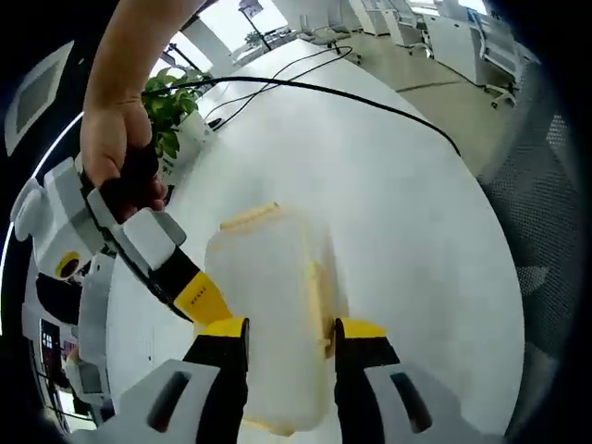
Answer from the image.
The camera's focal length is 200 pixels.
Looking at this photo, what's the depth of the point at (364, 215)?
In camera coordinates, the point at (364, 215) has a depth of 19.4 centimeters.
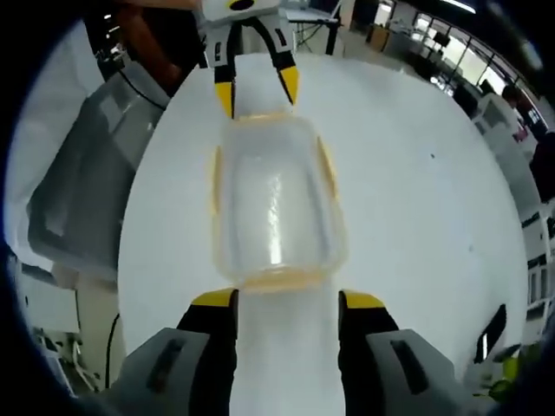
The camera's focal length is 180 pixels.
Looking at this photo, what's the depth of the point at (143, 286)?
In camera coordinates, the point at (143, 286) has a depth of 17.6 centimeters.
